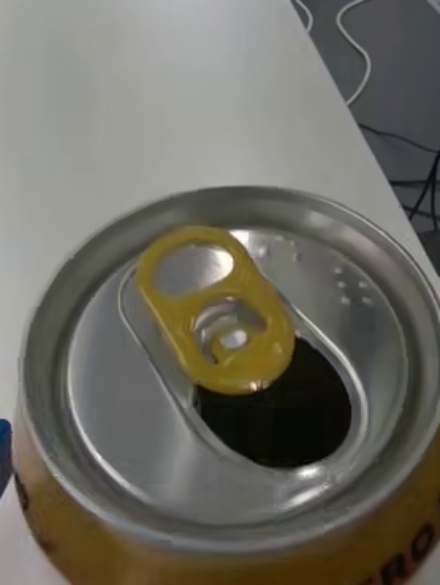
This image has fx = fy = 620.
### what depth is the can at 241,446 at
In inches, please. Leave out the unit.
2.9

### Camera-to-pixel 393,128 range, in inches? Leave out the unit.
58.4

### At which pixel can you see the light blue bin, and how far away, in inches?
not visible

